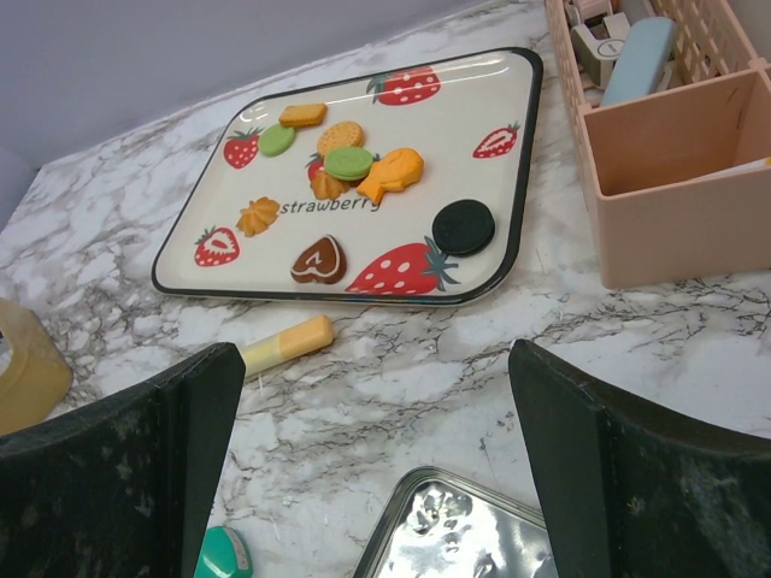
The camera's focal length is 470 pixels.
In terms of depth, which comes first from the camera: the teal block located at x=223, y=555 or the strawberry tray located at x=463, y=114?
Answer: The teal block.
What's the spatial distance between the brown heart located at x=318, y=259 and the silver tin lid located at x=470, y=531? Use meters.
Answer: About 0.229 m.
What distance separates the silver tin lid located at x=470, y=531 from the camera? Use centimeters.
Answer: About 25.4 cm.
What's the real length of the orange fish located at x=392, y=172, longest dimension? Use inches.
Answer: About 2.3 in.
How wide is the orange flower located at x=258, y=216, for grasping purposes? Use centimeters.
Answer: About 4.3 cm.
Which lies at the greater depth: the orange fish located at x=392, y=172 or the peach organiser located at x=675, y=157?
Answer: The orange fish.
